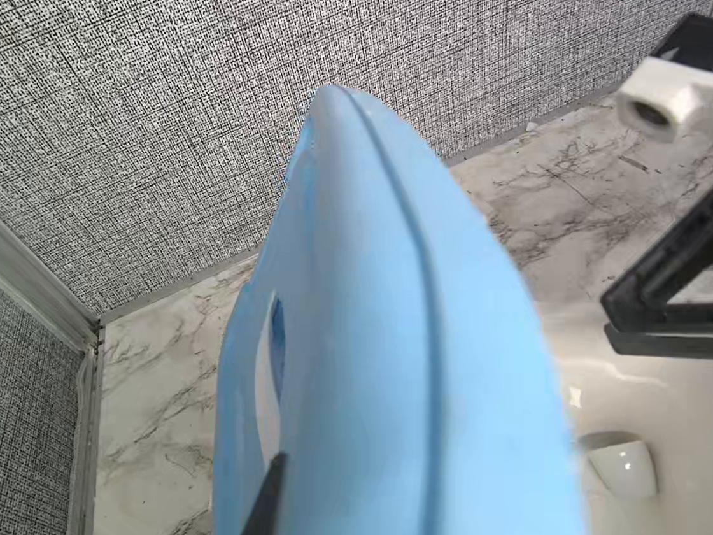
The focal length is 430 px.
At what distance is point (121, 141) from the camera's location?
53.9 centimetres

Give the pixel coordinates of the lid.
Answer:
(383, 372)

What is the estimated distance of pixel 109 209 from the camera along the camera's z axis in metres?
0.590

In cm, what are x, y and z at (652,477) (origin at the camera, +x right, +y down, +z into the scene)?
(24.2, 16.0, 39.2)

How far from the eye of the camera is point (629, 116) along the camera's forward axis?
0.244 metres

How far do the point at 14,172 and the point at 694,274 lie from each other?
67.3 cm

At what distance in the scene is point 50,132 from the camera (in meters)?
0.497

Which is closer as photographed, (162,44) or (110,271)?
(162,44)

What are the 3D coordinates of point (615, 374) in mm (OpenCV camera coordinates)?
(205, 78, 371)

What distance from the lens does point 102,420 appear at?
1.776 feet

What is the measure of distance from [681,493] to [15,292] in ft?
2.559

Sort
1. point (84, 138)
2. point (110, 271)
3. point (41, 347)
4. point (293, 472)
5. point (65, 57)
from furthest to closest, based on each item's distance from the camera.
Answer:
point (110, 271)
point (41, 347)
point (84, 138)
point (65, 57)
point (293, 472)

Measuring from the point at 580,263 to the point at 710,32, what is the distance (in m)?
0.386

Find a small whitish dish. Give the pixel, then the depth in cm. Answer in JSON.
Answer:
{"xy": [622, 468], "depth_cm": 39.7}

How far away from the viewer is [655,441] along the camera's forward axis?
0.389m

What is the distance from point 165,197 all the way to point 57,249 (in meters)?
0.175

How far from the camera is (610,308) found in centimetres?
18.5

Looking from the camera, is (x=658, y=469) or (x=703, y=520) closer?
(x=703, y=520)

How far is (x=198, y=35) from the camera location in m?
0.498
